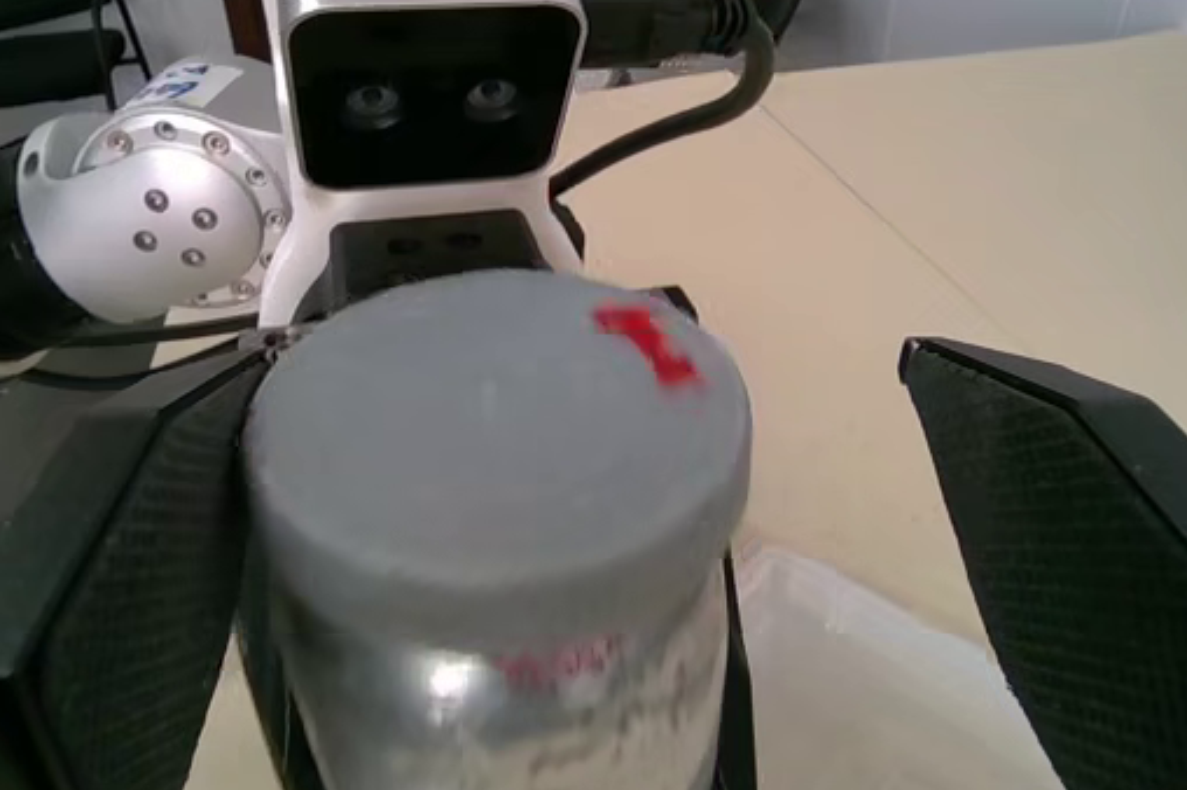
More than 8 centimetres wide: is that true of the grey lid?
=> No
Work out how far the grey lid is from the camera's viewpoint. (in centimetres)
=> 7.5
